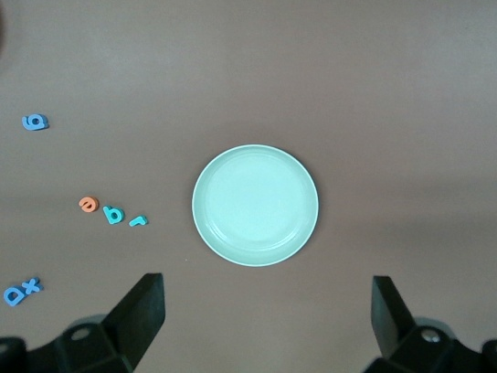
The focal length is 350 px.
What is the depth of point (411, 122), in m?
0.563
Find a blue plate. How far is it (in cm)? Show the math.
Position in the image: (254, 195)
Opposite edges: (192, 205), (318, 205)
Size in the image = 318 - 192 = 126 px
Real size: about 19.8 cm
Distance = focal length * real size / size in the image = 350 * 19.8 / 126 = 55.0 cm
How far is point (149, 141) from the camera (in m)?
0.565
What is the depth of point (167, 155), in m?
0.568
